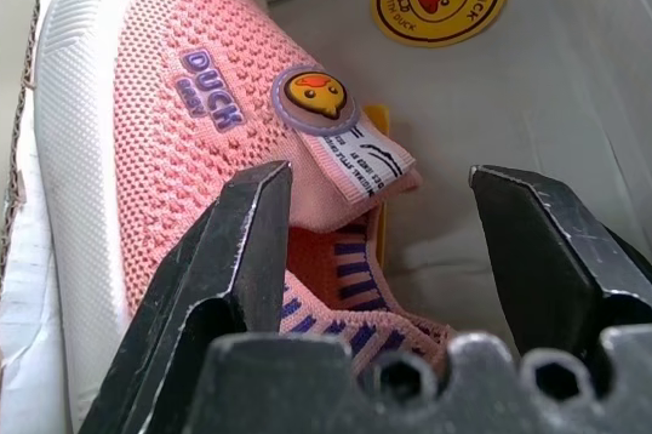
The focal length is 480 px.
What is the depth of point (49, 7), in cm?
11.8
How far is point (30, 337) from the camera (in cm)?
9.1
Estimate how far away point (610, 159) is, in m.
0.13
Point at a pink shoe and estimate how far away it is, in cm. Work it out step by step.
Location: (173, 89)
Endpoints: (45, 186), (374, 129)
Apparent span = √((374 − 45)² + (186 − 129)²) = 334 px
Real span ≈ 7.6 cm
Depth = focal length × real span / apparent span = 480 × 7.6 / 334 = 10.9 cm
